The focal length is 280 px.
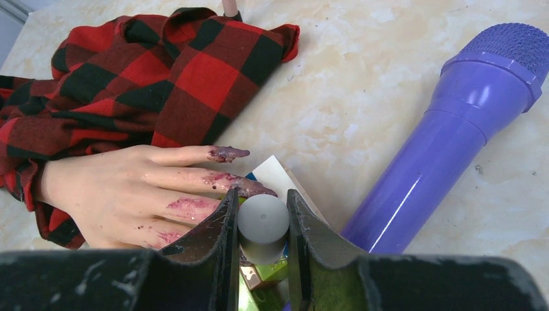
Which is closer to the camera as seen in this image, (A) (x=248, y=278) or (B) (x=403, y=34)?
(A) (x=248, y=278)

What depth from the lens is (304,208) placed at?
0.12 meters

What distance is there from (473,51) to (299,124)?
12.2 centimetres

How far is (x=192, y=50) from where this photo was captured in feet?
0.77

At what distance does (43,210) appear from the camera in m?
0.28

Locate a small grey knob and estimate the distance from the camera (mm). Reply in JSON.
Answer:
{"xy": [262, 219], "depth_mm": 118}

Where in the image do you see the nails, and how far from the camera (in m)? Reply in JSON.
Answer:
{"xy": [228, 153], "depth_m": 0.188}

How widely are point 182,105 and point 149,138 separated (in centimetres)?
4.6

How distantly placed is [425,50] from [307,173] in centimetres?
12.8

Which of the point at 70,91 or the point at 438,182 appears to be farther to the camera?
the point at 70,91

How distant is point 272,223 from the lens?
4.63 inches

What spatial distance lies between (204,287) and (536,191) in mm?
187

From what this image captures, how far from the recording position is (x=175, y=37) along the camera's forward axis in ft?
0.84

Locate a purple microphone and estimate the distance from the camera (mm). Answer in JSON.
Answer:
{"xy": [453, 123], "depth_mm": 146}

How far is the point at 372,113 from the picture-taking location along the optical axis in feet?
0.68

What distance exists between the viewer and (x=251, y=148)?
0.24 meters

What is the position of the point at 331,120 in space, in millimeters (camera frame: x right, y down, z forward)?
(44, -29, 218)

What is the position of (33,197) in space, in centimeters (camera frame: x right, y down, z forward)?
(-19.6, 3.3, 22.6)

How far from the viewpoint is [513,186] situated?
158 mm

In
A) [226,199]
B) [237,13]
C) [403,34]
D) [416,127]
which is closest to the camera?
[226,199]
